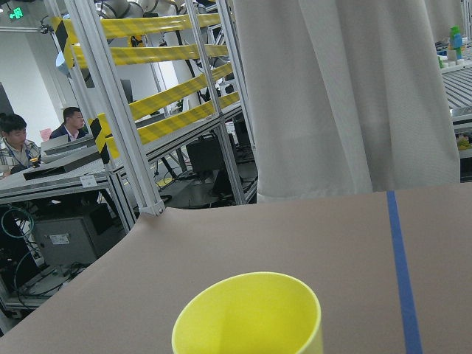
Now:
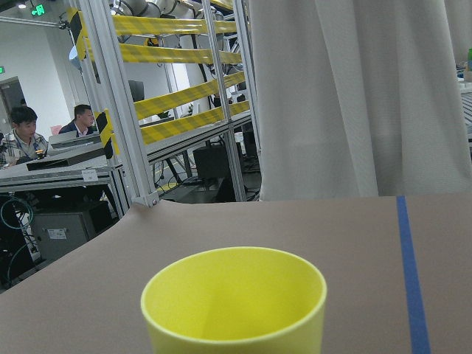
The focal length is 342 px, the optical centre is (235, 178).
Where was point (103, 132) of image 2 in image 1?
[98, 137]
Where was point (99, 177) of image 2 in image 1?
[97, 182]
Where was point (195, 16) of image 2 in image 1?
[177, 12]
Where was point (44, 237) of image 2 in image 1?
[47, 244]
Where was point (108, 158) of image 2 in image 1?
[105, 163]
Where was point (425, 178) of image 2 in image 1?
[414, 163]
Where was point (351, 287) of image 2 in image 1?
[351, 284]
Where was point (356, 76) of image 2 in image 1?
[342, 69]
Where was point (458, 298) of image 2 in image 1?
[443, 288]
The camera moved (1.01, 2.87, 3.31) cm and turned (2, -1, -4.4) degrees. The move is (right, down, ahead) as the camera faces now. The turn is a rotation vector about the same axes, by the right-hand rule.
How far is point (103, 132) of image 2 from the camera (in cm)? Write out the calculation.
Match in image 1: (98, 137)
Lens distortion: small
With the camera's turn undone = (98, 137) rotated by (-2, 1, 4.4) degrees = (108, 139)
Parallax in y = 139 - 132 = 7 px, too small to triangulate
Depth ≈ 136.9 cm
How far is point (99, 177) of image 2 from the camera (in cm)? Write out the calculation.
Match in image 1: (97, 182)
Lens distortion: small
With the camera's turn undone = (97, 182) rotated by (-2, 1, 4.4) degrees = (103, 184)
Parallax in y = 184 - 177 = 7 px, too small to triangulate
Depth ≈ 142.8 cm
